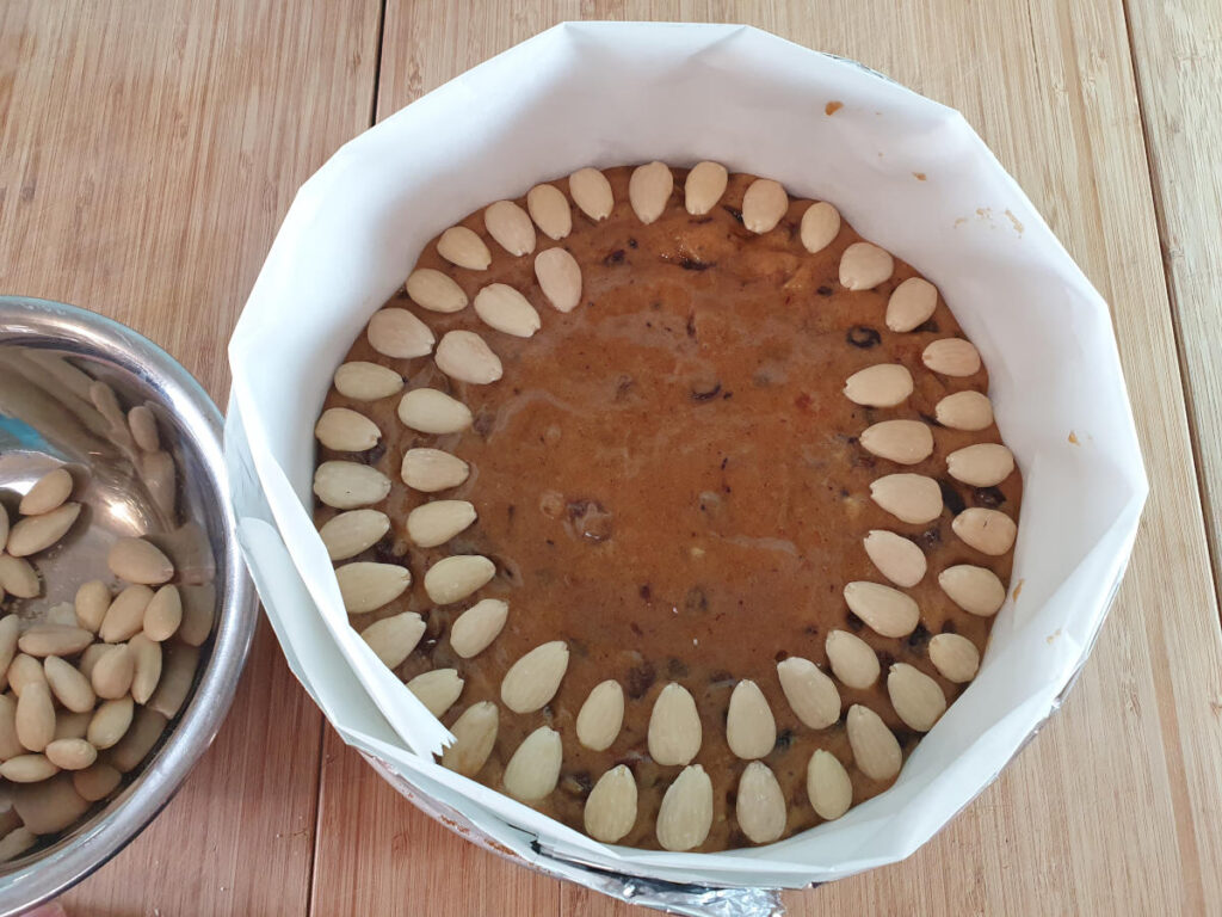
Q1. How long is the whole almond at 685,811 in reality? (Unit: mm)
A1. ~23mm

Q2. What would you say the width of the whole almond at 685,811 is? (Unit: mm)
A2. ~13mm

